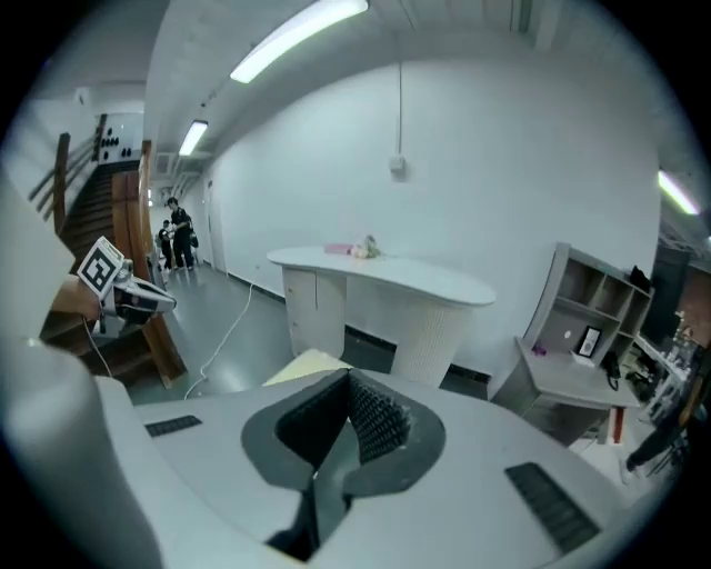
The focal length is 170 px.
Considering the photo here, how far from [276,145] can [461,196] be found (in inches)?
67.41

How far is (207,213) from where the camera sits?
8.293 feet

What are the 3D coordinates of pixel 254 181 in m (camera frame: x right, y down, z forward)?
(-1.130, -1.176, 1.560)

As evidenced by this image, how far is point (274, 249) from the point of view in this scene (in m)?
1.655

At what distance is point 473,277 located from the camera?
0.858 metres

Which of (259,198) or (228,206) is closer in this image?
(259,198)

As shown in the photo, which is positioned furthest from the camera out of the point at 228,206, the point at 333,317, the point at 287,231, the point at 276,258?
the point at 228,206

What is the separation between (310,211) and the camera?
1.298 metres

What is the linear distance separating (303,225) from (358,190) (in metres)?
0.574

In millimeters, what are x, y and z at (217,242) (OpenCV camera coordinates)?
(-2498, -774, 2502)

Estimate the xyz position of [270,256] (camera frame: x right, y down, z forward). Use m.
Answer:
(-0.464, -0.161, 0.861)

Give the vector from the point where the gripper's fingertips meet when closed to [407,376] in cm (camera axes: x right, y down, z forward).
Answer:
(26.0, 38.6, 62.6)

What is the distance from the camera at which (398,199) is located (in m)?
0.956

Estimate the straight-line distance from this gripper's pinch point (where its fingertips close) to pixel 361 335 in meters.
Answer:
1.328

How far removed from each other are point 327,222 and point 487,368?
1.610m

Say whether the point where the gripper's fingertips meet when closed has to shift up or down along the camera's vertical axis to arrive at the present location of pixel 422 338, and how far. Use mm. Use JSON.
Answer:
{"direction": "down", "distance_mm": 160}

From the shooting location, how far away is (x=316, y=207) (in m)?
1.257

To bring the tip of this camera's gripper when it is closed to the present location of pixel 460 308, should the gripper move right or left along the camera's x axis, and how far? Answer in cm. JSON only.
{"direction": "right", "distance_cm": 37.9}

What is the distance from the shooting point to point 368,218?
108.6cm

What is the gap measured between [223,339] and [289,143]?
1.846 meters

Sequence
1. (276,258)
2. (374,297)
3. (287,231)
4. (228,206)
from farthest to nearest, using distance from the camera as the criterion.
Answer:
(228,206) > (287,231) > (374,297) > (276,258)

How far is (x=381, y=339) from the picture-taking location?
4.260 feet

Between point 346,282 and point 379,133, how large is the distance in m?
1.004

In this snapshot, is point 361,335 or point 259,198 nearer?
point 361,335

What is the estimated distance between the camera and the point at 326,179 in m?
1.145

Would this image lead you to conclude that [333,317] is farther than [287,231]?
No

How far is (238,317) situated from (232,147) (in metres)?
2.353
